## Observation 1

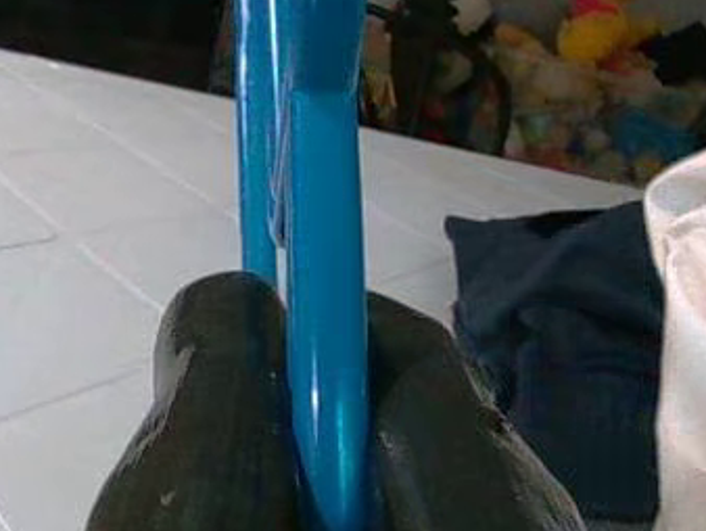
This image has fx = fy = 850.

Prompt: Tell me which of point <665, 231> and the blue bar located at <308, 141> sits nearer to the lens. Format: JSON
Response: {"value": "blue bar located at <308, 141>"}

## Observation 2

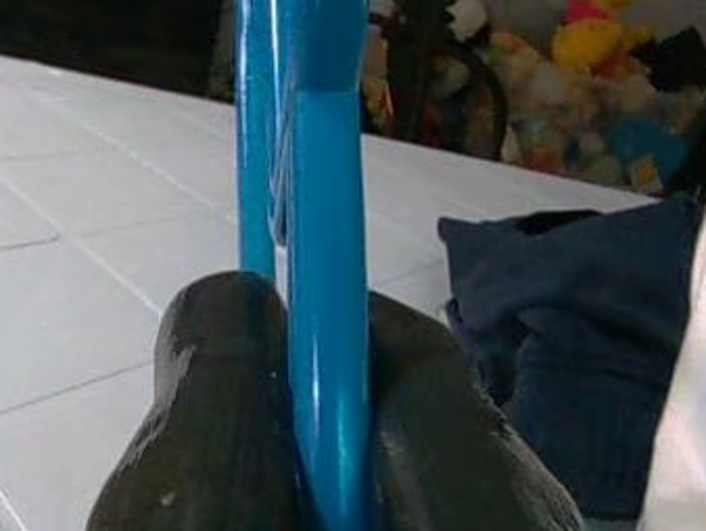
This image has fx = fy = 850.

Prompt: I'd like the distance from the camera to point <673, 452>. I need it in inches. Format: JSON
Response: {"value_in": 9.8}

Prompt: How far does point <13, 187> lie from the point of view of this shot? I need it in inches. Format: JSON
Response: {"value_in": 17.0}

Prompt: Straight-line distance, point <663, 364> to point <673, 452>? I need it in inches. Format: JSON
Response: {"value_in": 1.3}

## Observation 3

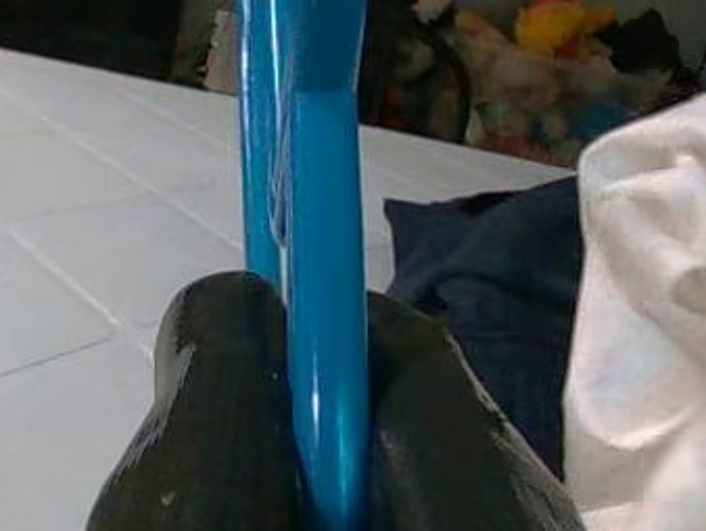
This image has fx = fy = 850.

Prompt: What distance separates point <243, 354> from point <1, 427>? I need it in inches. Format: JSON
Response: {"value_in": 8.0}

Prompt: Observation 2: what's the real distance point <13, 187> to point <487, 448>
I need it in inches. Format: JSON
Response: {"value_in": 16.3}

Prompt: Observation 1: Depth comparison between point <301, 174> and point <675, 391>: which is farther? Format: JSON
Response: {"value": "point <675, 391>"}

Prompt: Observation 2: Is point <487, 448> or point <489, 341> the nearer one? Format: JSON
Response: {"value": "point <487, 448>"}

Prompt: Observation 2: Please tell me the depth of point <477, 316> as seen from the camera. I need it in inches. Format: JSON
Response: {"value_in": 12.2}

